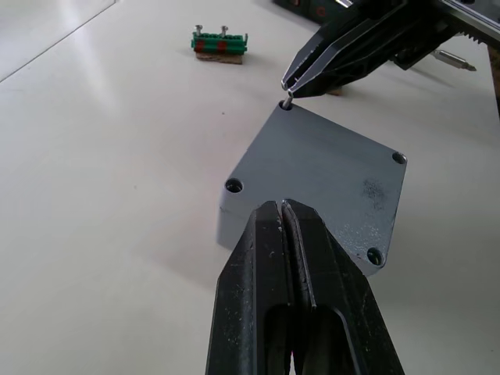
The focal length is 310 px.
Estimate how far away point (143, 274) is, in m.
0.168
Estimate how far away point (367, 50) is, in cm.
14.9
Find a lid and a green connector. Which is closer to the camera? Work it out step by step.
Lid: pixel (319, 183), depth ≈ 14.4 cm
Green connector: pixel (221, 44), depth ≈ 27.3 cm
Compare the depths: 14.4 < 27.3
Closer: lid
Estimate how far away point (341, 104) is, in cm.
27.3
